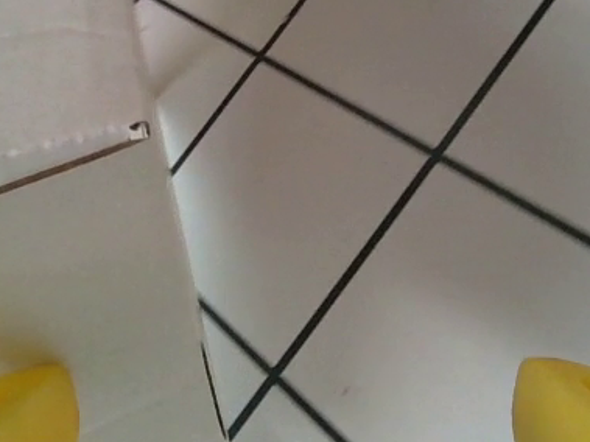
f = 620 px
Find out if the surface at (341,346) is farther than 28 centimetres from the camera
No.
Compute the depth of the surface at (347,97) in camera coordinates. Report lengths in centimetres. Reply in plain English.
The z-distance from the camera to the surface at (347,97) is 25.2 centimetres.
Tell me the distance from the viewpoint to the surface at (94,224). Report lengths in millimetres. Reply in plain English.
Seen from the camera, the surface at (94,224) lies at a depth of 75 millimetres.
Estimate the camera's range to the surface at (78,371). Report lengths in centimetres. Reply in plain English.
Seen from the camera, the surface at (78,371) lies at a depth of 8.9 centimetres.
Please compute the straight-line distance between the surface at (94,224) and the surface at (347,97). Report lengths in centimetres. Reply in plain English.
The distance from the surface at (94,224) to the surface at (347,97) is 19.0 centimetres.
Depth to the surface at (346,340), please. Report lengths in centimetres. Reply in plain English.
The surface at (346,340) is at a depth of 22.1 centimetres.
